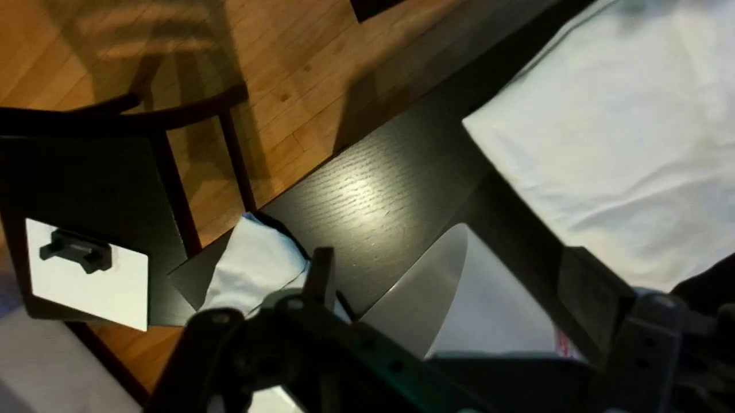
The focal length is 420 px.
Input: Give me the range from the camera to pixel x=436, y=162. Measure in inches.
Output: about 16.3 inches
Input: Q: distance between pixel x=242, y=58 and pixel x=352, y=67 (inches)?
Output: about 13.5 inches
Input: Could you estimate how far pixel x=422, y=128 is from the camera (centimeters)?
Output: about 40.5 centimeters
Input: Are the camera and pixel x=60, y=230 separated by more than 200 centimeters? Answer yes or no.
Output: no
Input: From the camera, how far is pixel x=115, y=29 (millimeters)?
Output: about 1332 millimeters
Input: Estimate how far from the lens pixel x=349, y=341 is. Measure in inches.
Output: about 3.6 inches
